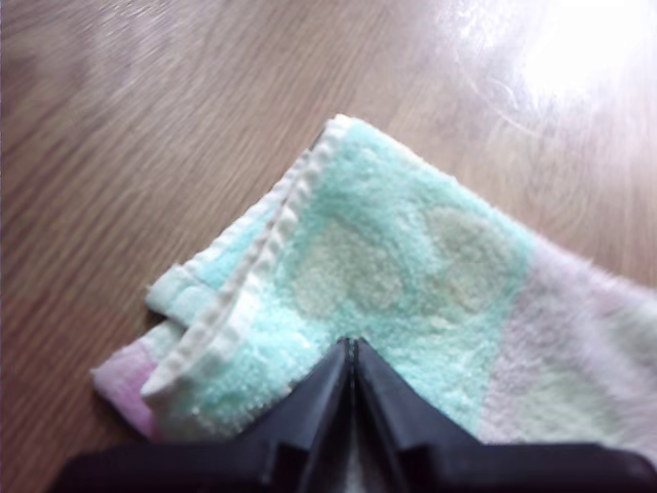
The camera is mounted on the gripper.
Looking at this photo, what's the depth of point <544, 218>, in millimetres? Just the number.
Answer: 214
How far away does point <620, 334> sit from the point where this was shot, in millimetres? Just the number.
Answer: 185
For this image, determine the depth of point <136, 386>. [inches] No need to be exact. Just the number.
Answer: 4
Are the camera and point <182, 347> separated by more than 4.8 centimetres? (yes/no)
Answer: Yes.
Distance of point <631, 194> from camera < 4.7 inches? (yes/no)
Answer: No.
